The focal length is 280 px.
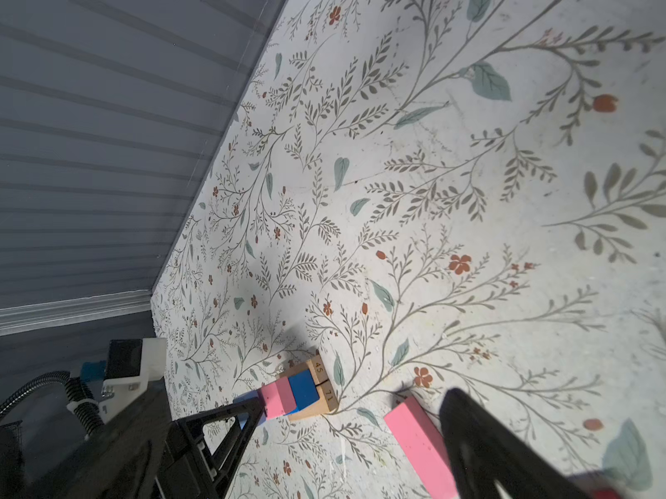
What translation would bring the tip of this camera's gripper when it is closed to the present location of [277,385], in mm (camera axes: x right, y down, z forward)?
(-44, 74, 172)

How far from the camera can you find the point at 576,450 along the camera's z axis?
175mm

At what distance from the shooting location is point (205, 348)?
1.679 feet

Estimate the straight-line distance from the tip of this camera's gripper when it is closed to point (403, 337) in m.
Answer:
0.16

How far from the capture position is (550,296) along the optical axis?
0.585 ft

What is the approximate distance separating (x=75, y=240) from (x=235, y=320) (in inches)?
15.30

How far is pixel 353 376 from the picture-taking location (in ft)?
0.92

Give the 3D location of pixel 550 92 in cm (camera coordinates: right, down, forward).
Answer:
(12.4, -8.5, 17.3)

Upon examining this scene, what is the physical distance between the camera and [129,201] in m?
0.50

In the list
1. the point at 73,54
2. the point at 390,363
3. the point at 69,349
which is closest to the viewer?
the point at 390,363

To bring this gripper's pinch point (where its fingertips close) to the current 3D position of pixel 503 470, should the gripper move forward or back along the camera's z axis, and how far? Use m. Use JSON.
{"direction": "back", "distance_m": 0.023}

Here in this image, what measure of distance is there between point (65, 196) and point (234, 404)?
0.45 meters

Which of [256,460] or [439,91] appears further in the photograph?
[256,460]

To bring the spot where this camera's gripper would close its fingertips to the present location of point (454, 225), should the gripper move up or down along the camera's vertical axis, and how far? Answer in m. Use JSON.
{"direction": "up", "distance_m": 0.065}

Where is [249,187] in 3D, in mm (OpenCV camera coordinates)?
(-121, -83, 389)

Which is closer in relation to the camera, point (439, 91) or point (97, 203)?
point (439, 91)

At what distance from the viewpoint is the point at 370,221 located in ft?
0.85

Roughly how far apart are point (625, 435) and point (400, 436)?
130 millimetres

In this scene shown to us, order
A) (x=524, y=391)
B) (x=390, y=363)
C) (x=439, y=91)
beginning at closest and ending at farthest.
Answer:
(x=524, y=391), (x=439, y=91), (x=390, y=363)

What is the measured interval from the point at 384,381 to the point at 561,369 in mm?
126

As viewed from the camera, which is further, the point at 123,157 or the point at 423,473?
the point at 123,157

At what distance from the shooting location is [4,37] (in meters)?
0.25

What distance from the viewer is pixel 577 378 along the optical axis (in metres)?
0.17

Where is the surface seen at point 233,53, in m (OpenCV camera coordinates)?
(-0.138, -0.256, 0.371)

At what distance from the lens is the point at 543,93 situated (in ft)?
0.57

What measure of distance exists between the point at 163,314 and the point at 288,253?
0.53 m

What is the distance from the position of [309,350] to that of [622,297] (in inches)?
9.95
